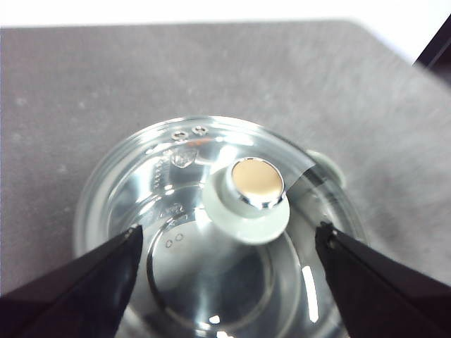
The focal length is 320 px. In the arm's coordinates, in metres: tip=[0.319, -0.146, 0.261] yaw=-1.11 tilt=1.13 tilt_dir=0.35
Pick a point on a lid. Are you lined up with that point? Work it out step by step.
Lid: at (235, 274)
Going straight down, the gripper lands: below the picture
Offset right in the picture ≈ 0.056 m
Offset up in the picture ≈ 0.090 m
Picture right, in the arm's axes = (cos(yaw), sin(yaw)) = (cos(-1.11), sin(-1.11)) = (0.445, -0.896)
Picture up, in the arm's axes = (-sin(yaw), cos(yaw)) = (0.896, 0.445)
Move = offset right * picture right + offset up * picture up = 0.056 * (0.445, -0.896) + 0.090 * (0.896, 0.445) = (0.106, -0.010) m
Target = tip + move = (0.319, -0.146) + (0.106, -0.010) = (0.425, -0.156) m
Length of the move = sqrt(0.106^2 + (-0.010)^2) = 0.106 m
Lined up (within 0.02 m)? 0.106 >= 0.02, so no
